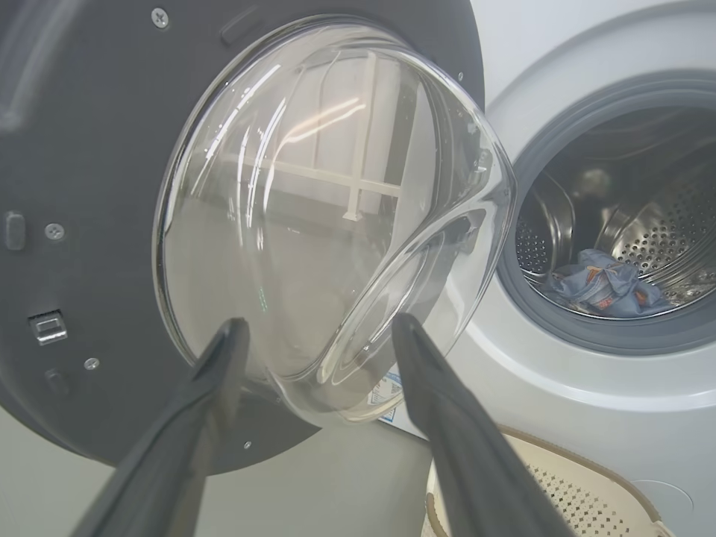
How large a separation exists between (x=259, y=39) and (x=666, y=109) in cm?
40.9

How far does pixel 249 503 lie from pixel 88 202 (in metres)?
0.541

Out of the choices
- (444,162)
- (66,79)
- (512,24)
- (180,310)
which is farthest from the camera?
(512,24)

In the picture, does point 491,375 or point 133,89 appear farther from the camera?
point 491,375

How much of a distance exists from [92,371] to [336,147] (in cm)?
18.1

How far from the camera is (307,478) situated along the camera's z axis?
58.3 cm

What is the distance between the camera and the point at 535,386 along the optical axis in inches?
21.17

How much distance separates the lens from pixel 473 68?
323mm

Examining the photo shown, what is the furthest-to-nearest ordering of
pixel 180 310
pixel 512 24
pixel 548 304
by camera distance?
pixel 548 304 → pixel 512 24 → pixel 180 310

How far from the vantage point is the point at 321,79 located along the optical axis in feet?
0.648

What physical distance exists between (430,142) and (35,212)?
0.230 metres

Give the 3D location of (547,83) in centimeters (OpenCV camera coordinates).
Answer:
(20.2, -19.8, 39.6)

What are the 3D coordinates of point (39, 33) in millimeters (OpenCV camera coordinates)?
(-115, -85, 117)

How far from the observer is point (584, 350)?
0.510 meters

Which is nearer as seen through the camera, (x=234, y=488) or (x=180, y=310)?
(x=180, y=310)

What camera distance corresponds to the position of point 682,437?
485 millimetres

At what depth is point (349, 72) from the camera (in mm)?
206

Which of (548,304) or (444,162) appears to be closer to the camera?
(444,162)

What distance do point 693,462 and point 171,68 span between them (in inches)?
27.92

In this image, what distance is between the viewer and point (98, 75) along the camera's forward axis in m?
0.133

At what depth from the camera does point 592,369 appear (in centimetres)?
51.6

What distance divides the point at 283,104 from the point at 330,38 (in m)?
0.045

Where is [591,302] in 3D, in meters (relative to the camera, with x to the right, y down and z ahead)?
(0.334, 0.049, 0.547)
